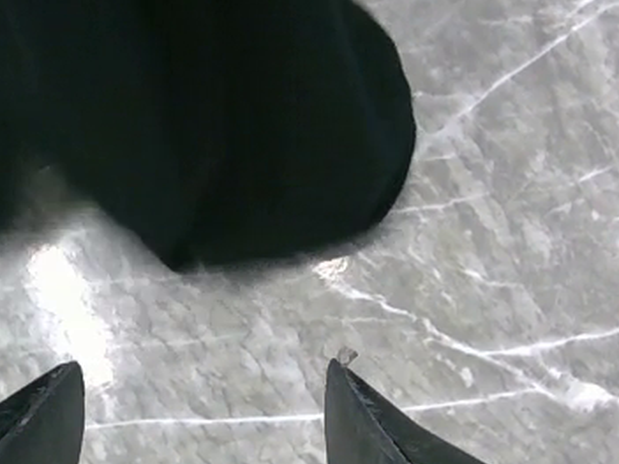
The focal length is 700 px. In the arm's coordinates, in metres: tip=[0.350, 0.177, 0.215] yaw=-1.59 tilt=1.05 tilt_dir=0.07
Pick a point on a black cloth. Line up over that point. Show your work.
Black cloth: pixel (147, 34)
Going straight down, the gripper lands at: (279, 399)
Gap right in the image ~ -0.058 m
Gap up in the image ~ 0.172 m
Image right, in the arm's axes = (cos(yaw), sin(yaw)) = (cos(-1.59), sin(-1.59)) = (-0.019, -1.000)
Image up, in the arm's axes = (-sin(yaw), cos(yaw)) = (1.000, -0.019)
Move = gap right * image right + gap up * image up = -0.058 * (-0.019, -1.000) + 0.172 * (1.000, -0.019) = (0.173, 0.055) m
Goal = tip + move = (0.350, 0.177) + (0.173, 0.055) = (0.523, 0.232) m
Length of the move = sqrt(0.173**2 + 0.055**2) = 0.182 m
Already lined up (within 0.02 m)? 0.182 >= 0.02, so no
